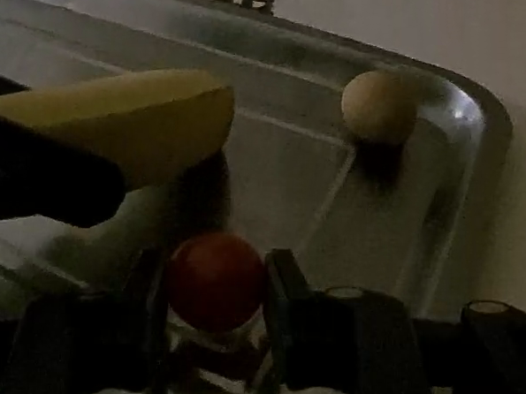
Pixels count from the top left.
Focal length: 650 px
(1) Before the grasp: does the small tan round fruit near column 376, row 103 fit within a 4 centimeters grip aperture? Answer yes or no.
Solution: Yes.
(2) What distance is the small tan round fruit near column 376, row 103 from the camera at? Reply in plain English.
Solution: I'd say 23.2 centimeters.
